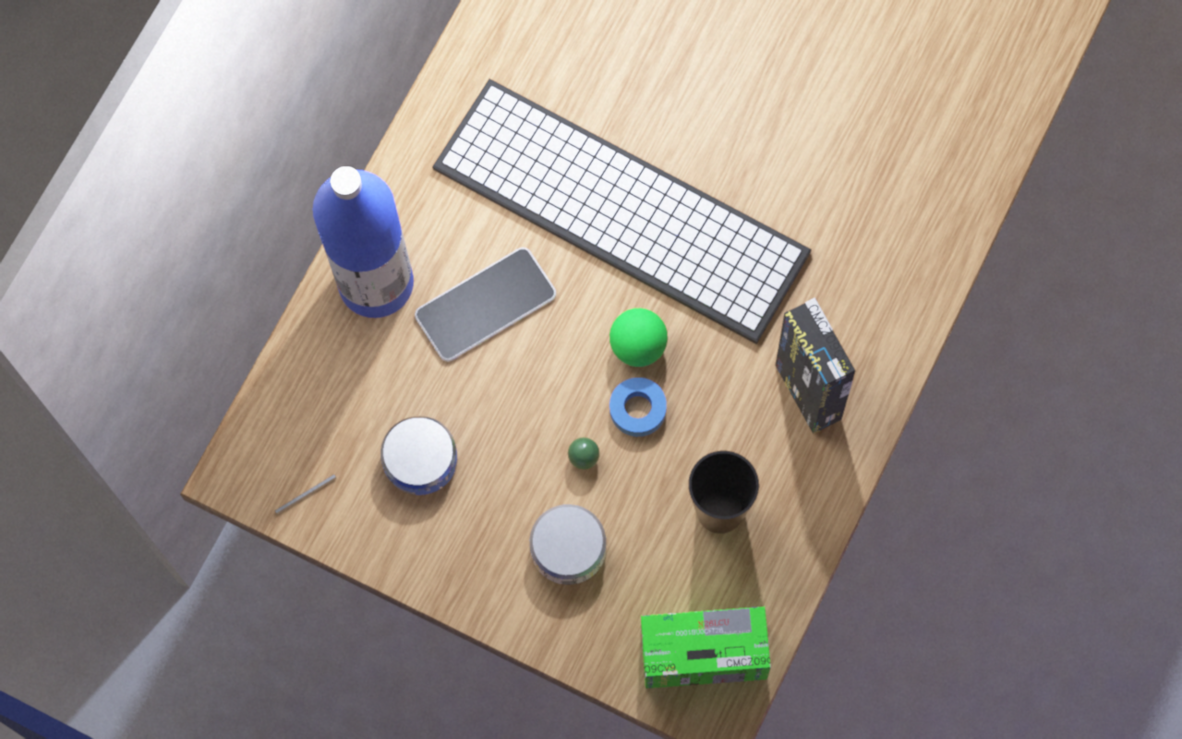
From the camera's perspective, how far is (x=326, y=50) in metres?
2.922

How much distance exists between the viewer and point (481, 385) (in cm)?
278.0

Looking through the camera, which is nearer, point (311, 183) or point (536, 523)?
point (536, 523)

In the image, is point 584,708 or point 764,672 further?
point 584,708

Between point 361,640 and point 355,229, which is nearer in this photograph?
point 355,229

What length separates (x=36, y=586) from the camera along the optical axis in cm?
341.3

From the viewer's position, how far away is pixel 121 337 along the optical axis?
2697 mm

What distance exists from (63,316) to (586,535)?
0.616m

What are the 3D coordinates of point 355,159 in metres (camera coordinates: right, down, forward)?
(-0.313, -0.279, 3.236)

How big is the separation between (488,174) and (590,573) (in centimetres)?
49.3

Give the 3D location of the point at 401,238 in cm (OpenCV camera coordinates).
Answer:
(-20.8, -14.3, 267.0)

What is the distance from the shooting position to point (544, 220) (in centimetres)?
282.5

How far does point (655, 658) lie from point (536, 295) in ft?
1.505

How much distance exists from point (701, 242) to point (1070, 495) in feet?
2.905

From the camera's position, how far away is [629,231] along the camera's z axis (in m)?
2.816

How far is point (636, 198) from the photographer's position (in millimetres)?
2832

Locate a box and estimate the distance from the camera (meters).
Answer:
[814, 366], 2.587 meters

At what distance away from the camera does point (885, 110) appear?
2.875 meters
